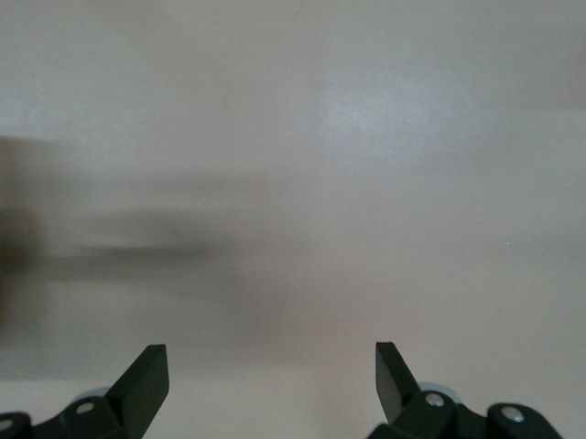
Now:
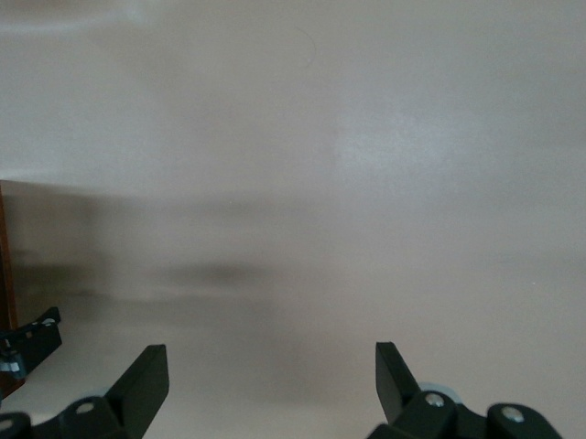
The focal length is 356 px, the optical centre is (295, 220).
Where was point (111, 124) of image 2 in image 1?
[79, 71]
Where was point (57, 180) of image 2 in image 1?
[18, 132]
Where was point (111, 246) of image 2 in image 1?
[83, 205]
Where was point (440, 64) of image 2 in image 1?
[431, 19]
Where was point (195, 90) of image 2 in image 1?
[173, 36]
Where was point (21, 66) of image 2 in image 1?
out of view
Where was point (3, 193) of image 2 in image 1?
out of view
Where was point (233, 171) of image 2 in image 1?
[214, 126]
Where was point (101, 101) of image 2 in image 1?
[66, 44]
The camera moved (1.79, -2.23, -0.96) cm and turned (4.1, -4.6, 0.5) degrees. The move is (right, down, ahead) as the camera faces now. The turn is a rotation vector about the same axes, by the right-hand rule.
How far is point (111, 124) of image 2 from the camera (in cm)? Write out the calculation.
In image 1: (79, 71)
Lens distortion: small
Corrected for the turn = (79, 71) rotated by (-4.1, 4.6, -0.5) degrees = (120, 107)
Shift in y = 107 - 124 = -17 px
Pixels from centre = 107 - 220 = -113 px
Depth = (focal length * move down - pixels from centre * move ahead) / shift = (356 * (-2.23) - (-113) * (-0.96)) / (-17) = (-793.88 - 108.48) / (-17) = -902.36 / (-17) = 53.1 cm
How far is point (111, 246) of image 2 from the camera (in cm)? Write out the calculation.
In image 1: (83, 205)
Lens distortion: small
Corrected for the turn = (83, 205) rotated by (-4.1, 4.6, -0.5) degrees = (120, 232)
Shift in y = 232 - 246 = -14 px
Pixels from centre = 232 - 220 = 12 px
Depth = (focal length * move down - pixels from centre * move ahead) / shift = (356 * (-2.23) - 12 * (-0.96)) / (-14) = (-793.88 - (-11.52)) / (-14) = -782.36 / (-14) = 55.9 cm
